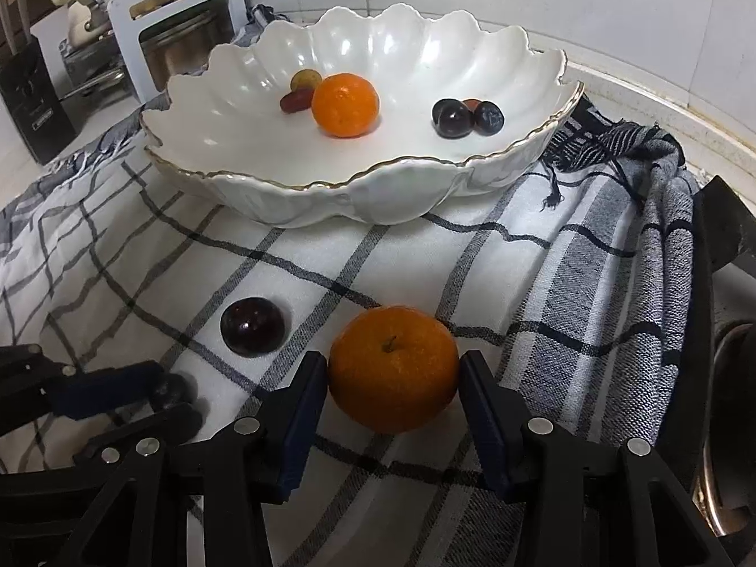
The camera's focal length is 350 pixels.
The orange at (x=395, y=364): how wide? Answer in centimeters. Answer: I'd put it at 4.3 cm.
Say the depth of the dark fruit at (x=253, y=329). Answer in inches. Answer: I'd estimate 5.1 in.
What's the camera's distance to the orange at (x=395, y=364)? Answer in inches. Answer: 4.0 in from the camera.
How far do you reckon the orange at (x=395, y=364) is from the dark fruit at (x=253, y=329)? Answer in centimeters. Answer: roughly 6.4 cm
